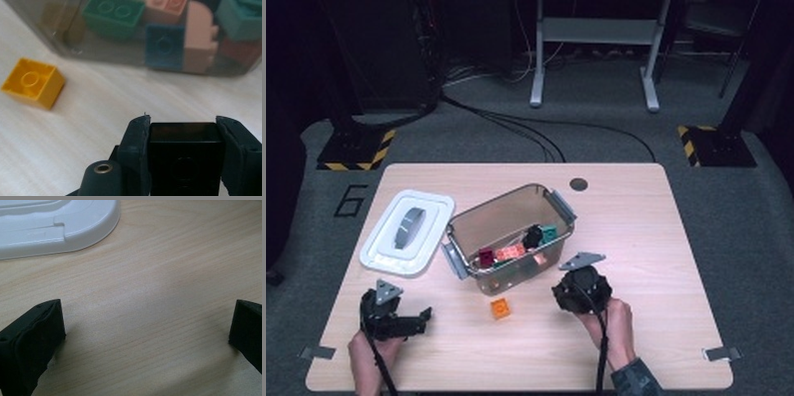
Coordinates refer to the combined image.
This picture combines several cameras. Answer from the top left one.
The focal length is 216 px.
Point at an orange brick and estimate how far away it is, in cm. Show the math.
Pixel: (34, 82)
Opposite edges: (26, 99), (42, 62)
Size in the image = sqrt((42 - 26)**2 + (99 - 62)**2) = 40 px
Real size ~ 3.1 cm
Distance from the camera = focal length * real size / size in the image = 216 * 3.1 / 40 = 16.7 cm
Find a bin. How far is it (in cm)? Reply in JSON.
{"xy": [103, 47], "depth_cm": 18.7}
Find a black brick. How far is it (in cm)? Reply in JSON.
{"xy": [184, 178], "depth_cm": 8.7}
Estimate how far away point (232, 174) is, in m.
0.080
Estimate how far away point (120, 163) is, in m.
0.073
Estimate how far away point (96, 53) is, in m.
0.194
